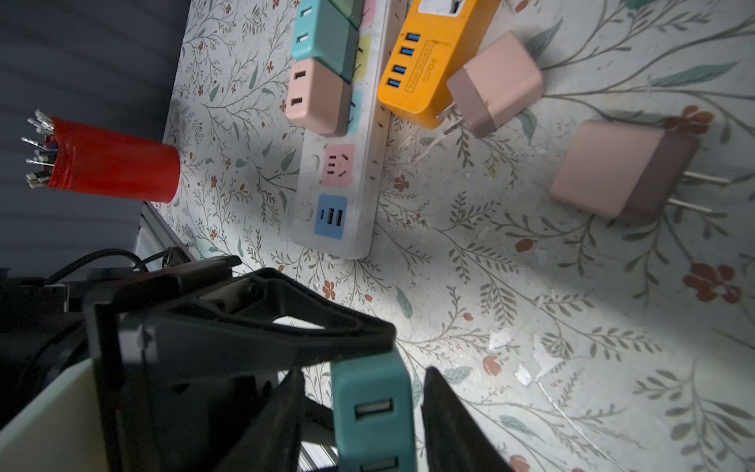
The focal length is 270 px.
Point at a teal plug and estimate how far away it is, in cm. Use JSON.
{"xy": [323, 33], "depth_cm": 19.2}
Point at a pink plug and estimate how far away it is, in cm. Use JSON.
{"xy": [316, 96], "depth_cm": 19.4}
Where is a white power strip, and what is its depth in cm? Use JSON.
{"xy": [347, 171], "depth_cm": 22.4}
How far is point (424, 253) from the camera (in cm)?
21.5
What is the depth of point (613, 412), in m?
0.148
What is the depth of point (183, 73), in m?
0.497
